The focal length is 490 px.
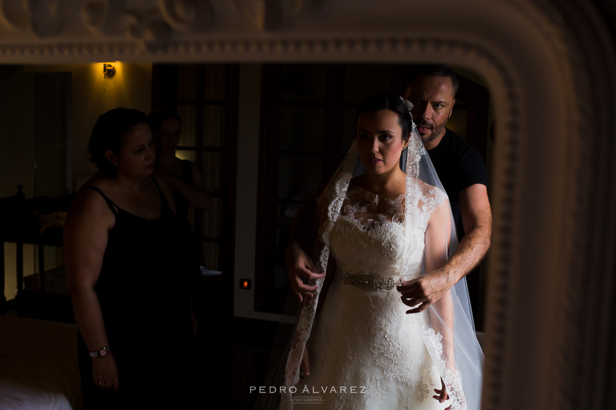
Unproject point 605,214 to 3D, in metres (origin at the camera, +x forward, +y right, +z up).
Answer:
(0.50, 0.31, -0.01)

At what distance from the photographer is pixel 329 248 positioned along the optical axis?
70.5 inches

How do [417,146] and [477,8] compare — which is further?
[417,146]

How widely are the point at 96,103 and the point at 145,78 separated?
61cm

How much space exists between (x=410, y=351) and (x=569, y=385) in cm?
114

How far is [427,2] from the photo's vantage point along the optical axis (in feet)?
1.70

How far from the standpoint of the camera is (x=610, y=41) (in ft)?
1.57

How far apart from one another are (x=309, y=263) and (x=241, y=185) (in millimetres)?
2615

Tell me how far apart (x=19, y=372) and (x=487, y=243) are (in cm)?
189

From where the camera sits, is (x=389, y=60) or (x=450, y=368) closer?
(x=389, y=60)

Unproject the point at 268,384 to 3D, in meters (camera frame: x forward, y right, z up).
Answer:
(1.92, -0.15, -0.71)

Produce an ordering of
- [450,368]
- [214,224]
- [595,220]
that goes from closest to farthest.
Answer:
[595,220], [450,368], [214,224]

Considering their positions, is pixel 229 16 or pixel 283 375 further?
pixel 283 375

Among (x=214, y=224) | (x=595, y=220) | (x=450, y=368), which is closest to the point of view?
(x=595, y=220)

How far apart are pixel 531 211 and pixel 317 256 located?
1295 mm

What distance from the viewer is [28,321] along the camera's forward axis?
257cm

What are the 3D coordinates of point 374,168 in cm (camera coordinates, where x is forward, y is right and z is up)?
(168, 23, 13)

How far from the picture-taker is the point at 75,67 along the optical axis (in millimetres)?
4648

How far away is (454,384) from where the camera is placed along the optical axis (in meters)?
1.55

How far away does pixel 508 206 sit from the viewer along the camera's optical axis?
1.77 feet

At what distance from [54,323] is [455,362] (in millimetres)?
2056

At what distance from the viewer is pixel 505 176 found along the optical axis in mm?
542

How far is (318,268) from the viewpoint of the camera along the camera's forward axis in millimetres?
1779
